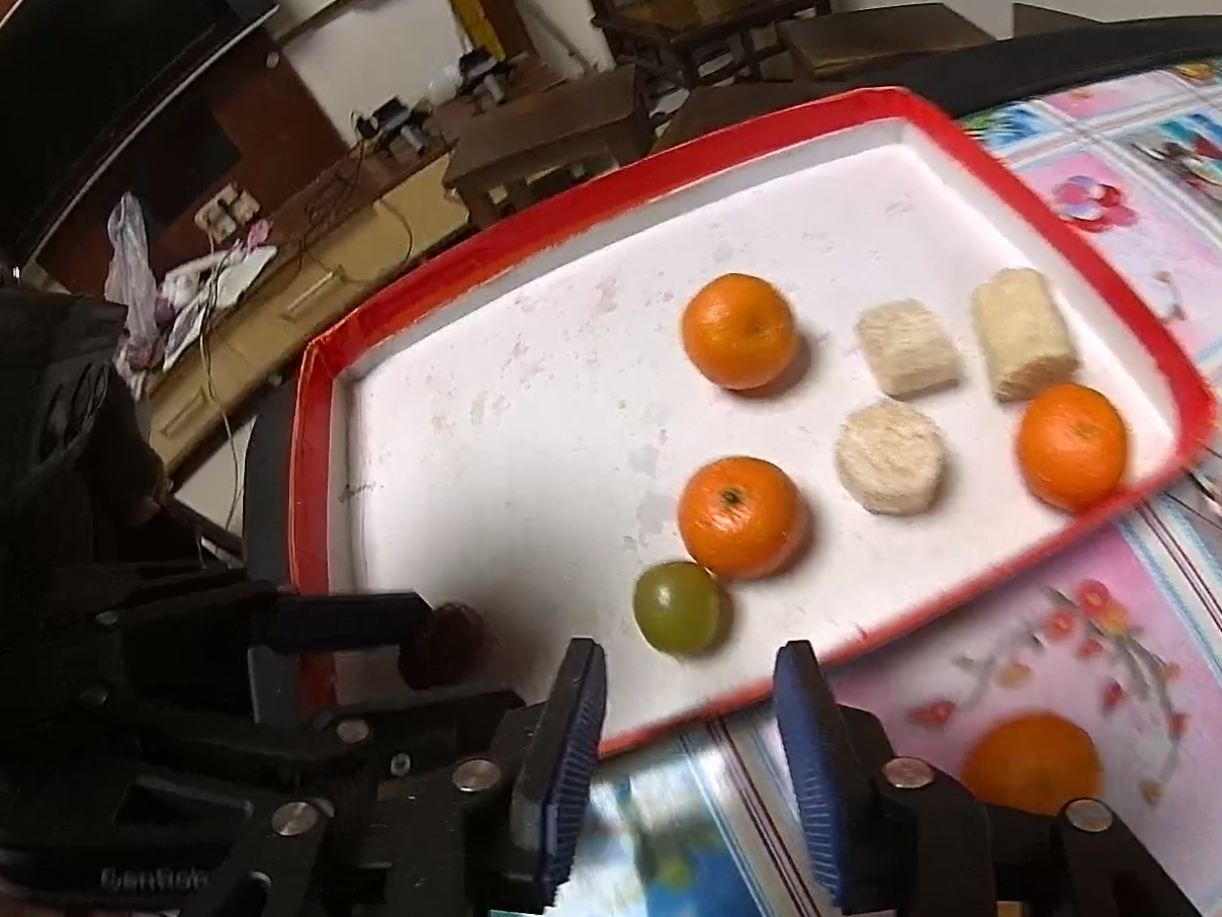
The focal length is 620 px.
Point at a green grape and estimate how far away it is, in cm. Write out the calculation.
Position in the image: (677, 597)
Edge pixels: (678, 561), (678, 654)
Span in pixels = 654 - 561 = 93 px
Real span ≈ 2.5 cm
Depth = focal length * real span / span in pixels = 620 * 2.5 / 93 = 16.7 cm
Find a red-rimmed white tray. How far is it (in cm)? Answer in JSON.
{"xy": [503, 428], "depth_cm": 22.5}
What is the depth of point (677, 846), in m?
0.15
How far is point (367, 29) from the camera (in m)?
1.25
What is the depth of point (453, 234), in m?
1.48
